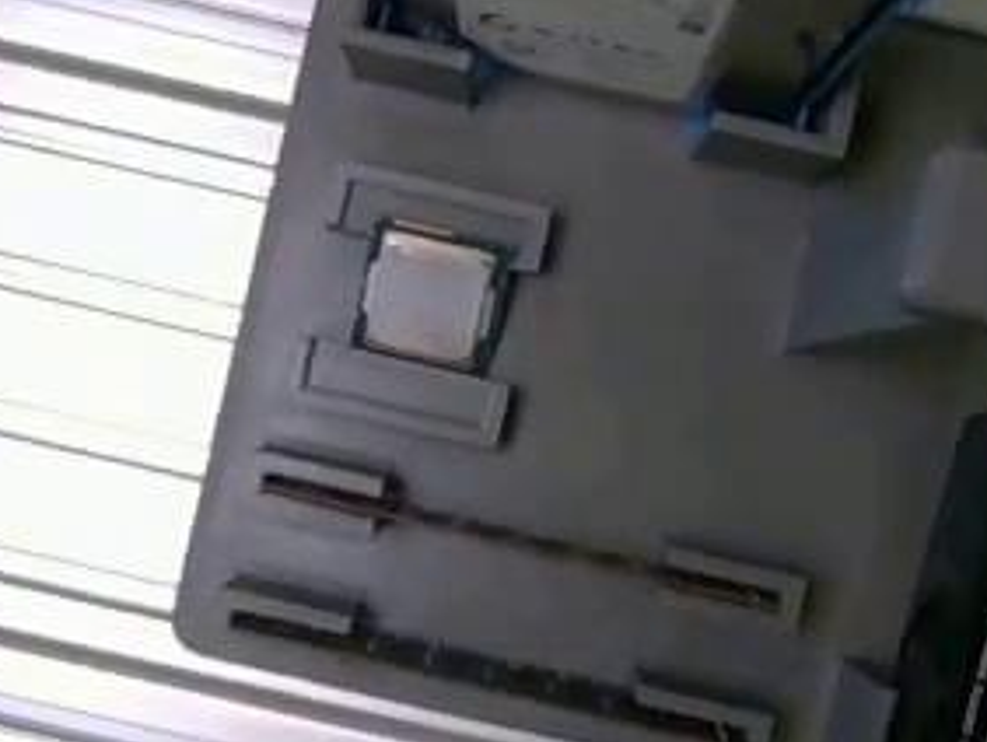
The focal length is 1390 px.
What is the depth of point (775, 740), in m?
0.371
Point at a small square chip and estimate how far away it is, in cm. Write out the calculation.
Pixel: (421, 299)
Endpoints: (367, 283), (500, 314)
Apparent size = sqrt((500 - 367)**2 + (314 - 283)**2) = 137 px
True size ~ 3.6 cm
Depth = focal length * true size / apparent size = 1390 * 3.6 / 137 = 36.5 cm
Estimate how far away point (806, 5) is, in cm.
27.1
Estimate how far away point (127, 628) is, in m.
0.378
